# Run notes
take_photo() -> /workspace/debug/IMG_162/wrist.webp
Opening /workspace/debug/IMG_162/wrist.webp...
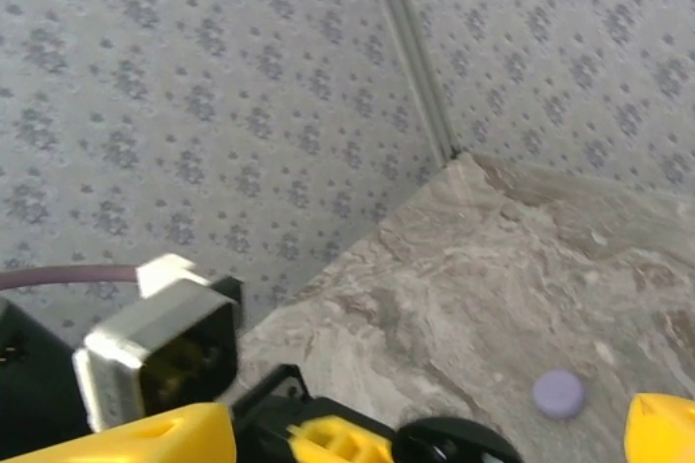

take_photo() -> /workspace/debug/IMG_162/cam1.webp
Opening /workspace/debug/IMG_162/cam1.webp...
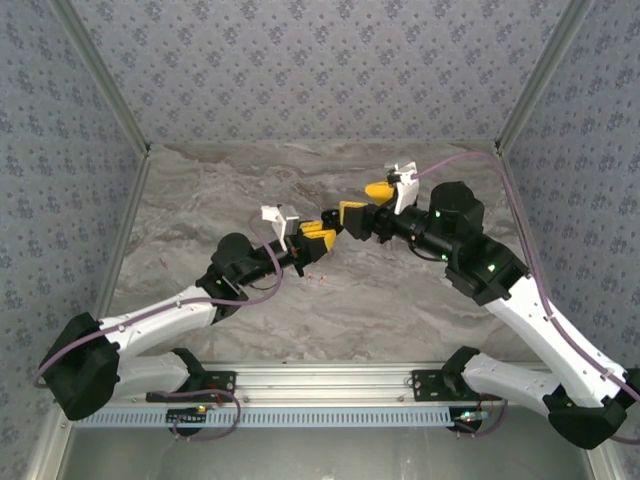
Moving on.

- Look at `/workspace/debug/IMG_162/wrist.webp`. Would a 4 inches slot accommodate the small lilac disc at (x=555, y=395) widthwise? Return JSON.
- {"result": true}
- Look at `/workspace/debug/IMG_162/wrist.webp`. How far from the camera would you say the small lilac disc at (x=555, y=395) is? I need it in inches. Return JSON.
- {"result_in": 19.9}
